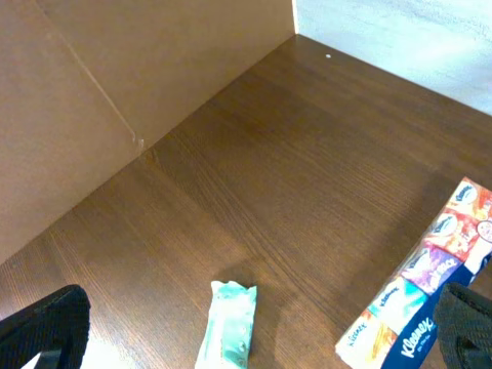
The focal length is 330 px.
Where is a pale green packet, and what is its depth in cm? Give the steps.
Location: (228, 337)
Edge pixels: (208, 323), (252, 331)
Size in the image = sqrt((252 - 208)**2 + (331 - 323)**2) = 45 px
Real size ~ 5.3 cm
Depth = focal length * real size / size in the image = 330 * 5.3 / 45 = 38.9 cm
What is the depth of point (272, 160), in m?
0.558
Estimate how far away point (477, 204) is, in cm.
39.7
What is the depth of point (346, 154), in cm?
54.2
